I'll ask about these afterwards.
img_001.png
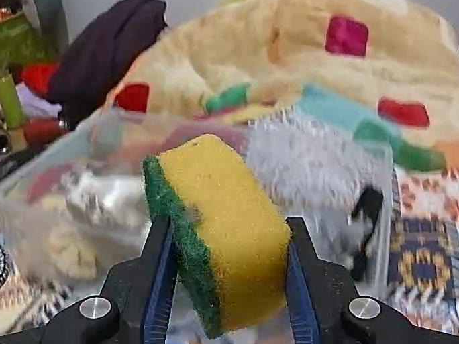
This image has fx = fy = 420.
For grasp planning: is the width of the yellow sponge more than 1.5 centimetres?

Yes

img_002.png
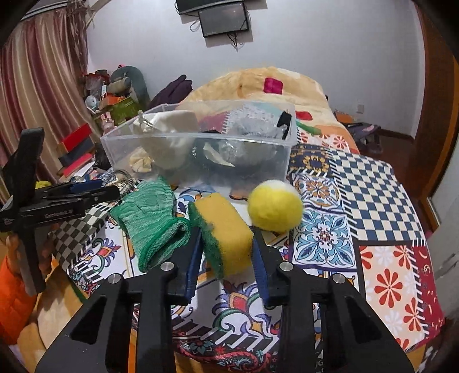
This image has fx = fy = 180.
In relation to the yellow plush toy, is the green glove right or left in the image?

Left

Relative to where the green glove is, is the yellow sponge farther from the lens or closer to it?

Closer

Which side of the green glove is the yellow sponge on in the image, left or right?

Right

